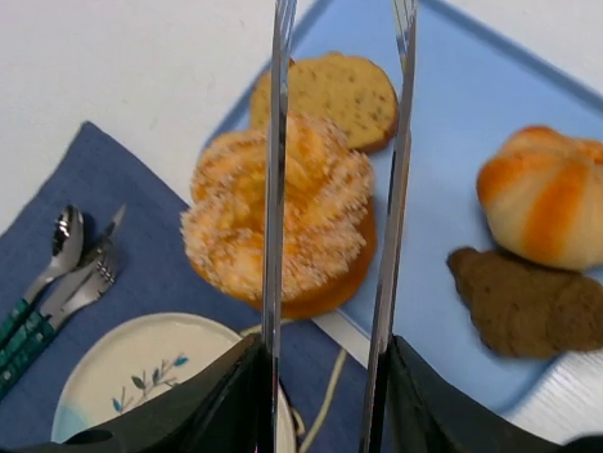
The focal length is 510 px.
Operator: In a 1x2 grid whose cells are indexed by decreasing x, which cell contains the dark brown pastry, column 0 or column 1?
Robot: Column 0.
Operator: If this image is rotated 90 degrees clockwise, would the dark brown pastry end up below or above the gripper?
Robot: Below.
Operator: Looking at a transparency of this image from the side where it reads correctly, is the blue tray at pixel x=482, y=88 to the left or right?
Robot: Right.
